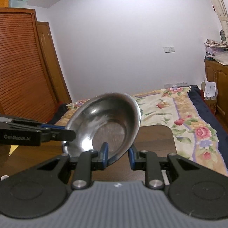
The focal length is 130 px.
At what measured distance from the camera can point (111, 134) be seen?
0.19m

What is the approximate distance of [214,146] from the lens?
0.52 m

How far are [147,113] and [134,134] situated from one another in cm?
93.8

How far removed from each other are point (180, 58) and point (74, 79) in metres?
1.92

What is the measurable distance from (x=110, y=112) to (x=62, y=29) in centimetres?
252.5

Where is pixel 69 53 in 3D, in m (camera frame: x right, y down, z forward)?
(-0.841, -1.118, 2.133)

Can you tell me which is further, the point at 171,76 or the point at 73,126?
the point at 171,76

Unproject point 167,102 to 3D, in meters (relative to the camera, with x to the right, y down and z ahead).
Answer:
(0.481, -0.102, 1.091)

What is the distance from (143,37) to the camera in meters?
1.72

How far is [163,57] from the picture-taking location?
1.79 m

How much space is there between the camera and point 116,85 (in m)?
2.21

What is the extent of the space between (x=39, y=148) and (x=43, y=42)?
2151mm

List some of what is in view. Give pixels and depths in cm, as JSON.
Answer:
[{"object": "bed", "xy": [179, 112], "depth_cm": 91.1}]

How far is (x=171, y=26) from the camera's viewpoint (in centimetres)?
151.1

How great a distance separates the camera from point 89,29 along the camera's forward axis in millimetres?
1840

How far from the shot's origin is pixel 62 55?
217.6 centimetres

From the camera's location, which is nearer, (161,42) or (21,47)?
(21,47)

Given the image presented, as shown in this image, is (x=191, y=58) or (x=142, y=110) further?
(x=191, y=58)
